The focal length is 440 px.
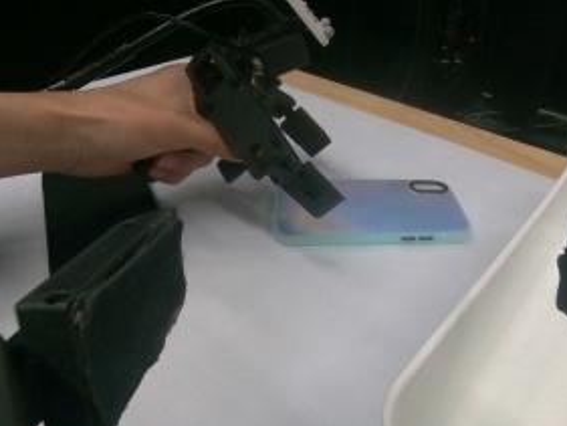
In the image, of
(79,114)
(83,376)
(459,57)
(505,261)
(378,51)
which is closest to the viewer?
(83,376)

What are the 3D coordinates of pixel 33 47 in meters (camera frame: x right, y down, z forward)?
(-0.572, -0.382, 1.059)

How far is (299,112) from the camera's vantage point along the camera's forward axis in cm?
35.1

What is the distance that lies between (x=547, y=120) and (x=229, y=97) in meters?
2.09

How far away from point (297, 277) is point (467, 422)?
13.1cm

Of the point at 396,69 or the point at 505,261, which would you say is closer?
the point at 505,261

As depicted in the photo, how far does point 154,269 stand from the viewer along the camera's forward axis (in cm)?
8.1

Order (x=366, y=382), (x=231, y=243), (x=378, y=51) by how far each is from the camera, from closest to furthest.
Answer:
(x=366, y=382)
(x=231, y=243)
(x=378, y=51)

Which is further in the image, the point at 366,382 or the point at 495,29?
the point at 495,29

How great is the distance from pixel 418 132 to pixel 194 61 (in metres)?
0.28

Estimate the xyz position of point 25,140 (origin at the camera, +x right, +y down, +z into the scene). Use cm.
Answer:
(-15.1, -4.3, 27.2)

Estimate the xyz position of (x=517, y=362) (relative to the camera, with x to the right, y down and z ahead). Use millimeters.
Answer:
(127, 81, 228)

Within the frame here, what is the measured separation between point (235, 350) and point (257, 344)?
0.49 inches

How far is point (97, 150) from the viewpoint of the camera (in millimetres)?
286

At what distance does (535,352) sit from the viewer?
9.10 inches

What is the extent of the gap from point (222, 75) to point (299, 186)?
0.08 meters

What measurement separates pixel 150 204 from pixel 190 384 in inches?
6.30

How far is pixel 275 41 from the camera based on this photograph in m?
0.29

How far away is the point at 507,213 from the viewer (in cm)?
34.0

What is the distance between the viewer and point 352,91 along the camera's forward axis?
0.61 meters

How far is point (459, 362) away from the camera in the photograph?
0.17 meters

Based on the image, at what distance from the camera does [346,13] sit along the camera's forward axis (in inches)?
57.75

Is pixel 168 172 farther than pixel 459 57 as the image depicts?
No
